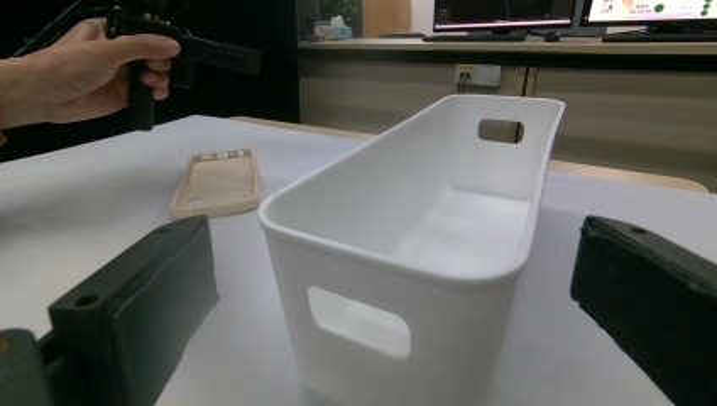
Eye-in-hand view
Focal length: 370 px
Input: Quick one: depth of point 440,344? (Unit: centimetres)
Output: 11.9 cm
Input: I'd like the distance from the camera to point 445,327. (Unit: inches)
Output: 4.5 in
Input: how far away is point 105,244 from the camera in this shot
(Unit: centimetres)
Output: 31.0 cm
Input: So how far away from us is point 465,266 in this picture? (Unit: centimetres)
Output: 26.8 cm
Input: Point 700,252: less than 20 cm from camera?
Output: no
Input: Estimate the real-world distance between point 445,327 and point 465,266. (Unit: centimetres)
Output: 16.3 cm
